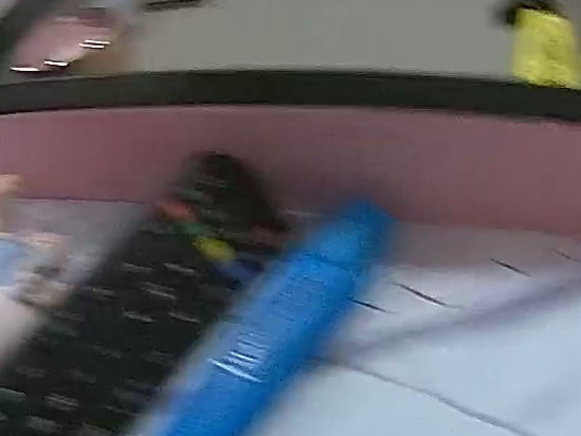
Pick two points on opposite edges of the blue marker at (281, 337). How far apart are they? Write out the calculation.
Real span: about 2.9 cm
Edge pixels: (237, 305), (316, 363)
Span in pixels = sqrt((316 - 237)^2 + (363 - 305)^2) = 98 px
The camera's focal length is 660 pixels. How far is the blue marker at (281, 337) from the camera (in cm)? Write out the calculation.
Distance from the camera = focal length * real span / span in pixels = 660 * 2.9 / 98 = 19.5 cm
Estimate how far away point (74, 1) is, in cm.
29.6
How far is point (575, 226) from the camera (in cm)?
21.4
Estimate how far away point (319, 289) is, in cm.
19.5
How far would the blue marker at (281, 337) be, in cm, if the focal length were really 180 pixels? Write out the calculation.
Distance from the camera = focal length * real span / span in pixels = 180 * 2.9 / 98 = 5.3 cm
